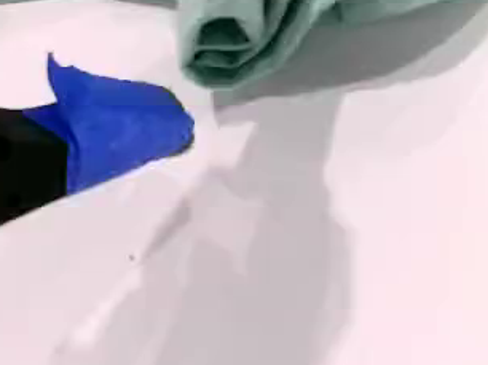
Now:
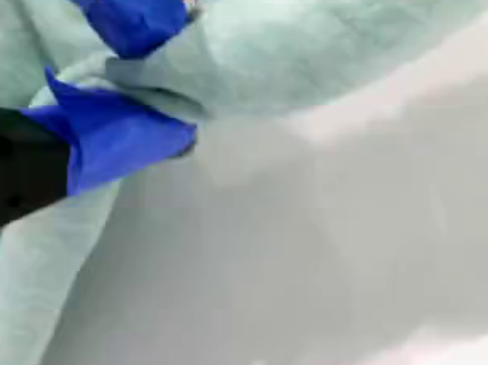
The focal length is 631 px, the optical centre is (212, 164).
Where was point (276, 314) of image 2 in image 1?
out of view
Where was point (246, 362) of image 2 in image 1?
out of view
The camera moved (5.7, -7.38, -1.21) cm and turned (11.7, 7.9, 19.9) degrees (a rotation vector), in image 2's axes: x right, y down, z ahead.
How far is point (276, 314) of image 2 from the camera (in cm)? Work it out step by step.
Same point in image 1: out of view, so can't triangulate
Estimated depth ~ 13.6 cm
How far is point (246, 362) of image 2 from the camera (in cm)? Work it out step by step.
Same point in image 1: out of view, so can't triangulate
Estimated depth ~ 13.5 cm
